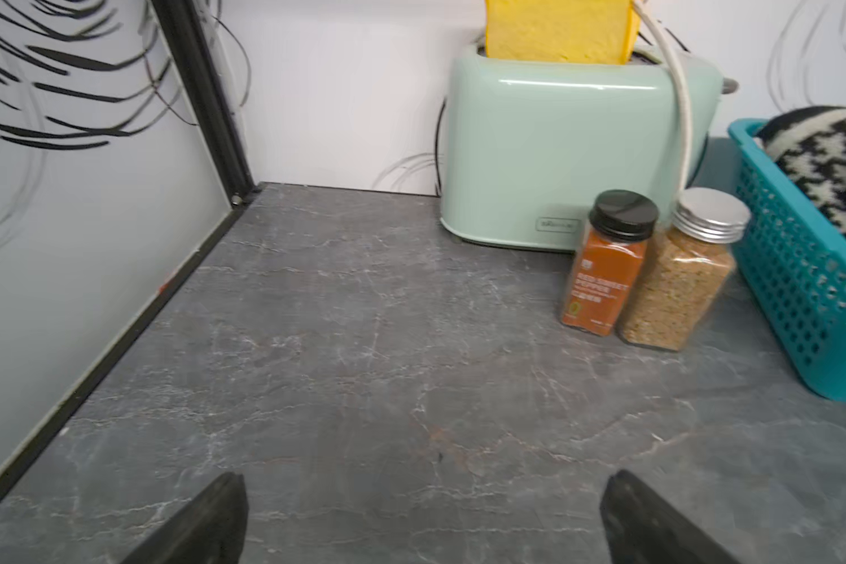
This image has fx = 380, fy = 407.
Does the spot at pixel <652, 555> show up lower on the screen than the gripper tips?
Yes

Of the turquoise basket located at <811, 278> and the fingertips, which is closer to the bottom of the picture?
The fingertips

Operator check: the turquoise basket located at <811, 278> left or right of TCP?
Right

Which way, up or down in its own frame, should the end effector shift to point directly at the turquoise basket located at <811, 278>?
Down

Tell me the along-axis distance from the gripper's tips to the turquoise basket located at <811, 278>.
Around 17.2 cm

